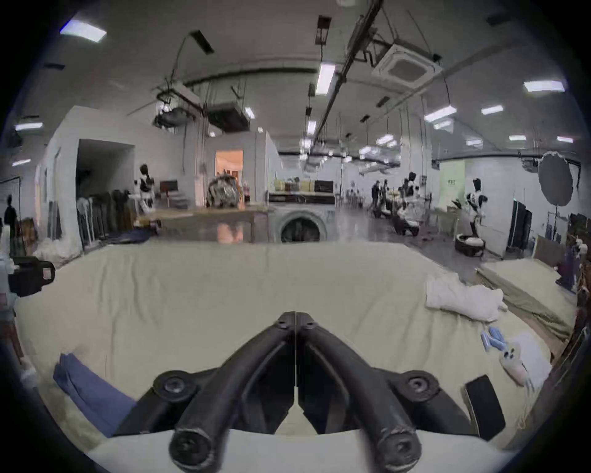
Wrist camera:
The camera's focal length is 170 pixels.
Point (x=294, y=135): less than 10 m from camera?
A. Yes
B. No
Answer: A
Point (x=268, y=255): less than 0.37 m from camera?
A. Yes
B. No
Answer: B
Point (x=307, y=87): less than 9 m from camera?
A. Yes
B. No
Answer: A
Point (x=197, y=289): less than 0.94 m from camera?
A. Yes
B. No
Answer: A
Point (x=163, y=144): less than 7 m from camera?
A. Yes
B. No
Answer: A
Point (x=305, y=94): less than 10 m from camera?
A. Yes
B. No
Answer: A
